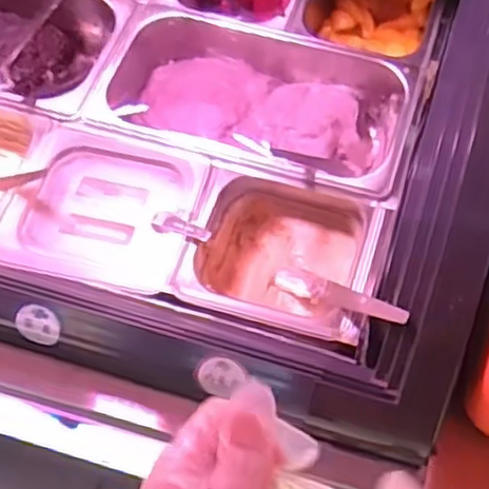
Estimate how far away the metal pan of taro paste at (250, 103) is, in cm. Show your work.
Endpoints: (109, 62), (407, 134)
True span ≈ 33.6 cm
Span in pixels = √((407 - 109)² + (134 - 62)²) = 307 px
Focal length ≈ 720 px
Distance from the camera = focal length · true span / span in pixels = 720 · 33.6 / 307 = 78.8 cm
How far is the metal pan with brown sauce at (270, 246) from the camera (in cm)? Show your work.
Endpoints: (196, 226), (378, 277)
True span ≈ 18.7 cm
Span in pixels = √((378 - 196)² + (277 - 226)²) = 189 px
Distance from the camera = focal length · true span / span in pixels = 720 · 18.7 / 189 = 71.2 cm
